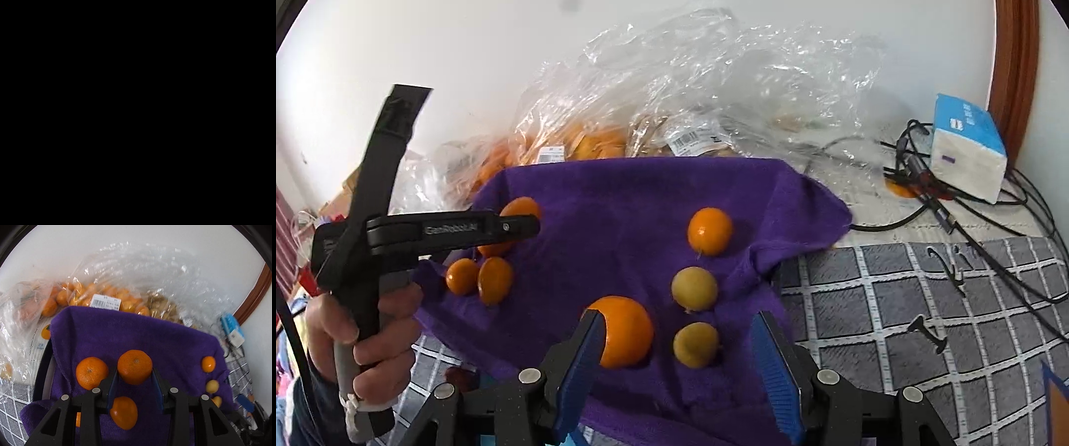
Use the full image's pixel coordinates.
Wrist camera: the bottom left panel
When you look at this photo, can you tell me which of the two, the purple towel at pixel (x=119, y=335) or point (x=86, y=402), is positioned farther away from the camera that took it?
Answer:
The purple towel at pixel (x=119, y=335).
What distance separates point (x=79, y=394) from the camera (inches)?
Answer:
4.2 inches.
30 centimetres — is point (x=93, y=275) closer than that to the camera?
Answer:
Yes.
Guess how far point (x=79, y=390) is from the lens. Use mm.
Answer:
108 millimetres.
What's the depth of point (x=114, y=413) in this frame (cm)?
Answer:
8.8 centimetres.
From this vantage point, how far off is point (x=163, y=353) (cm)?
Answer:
17.6 centimetres.
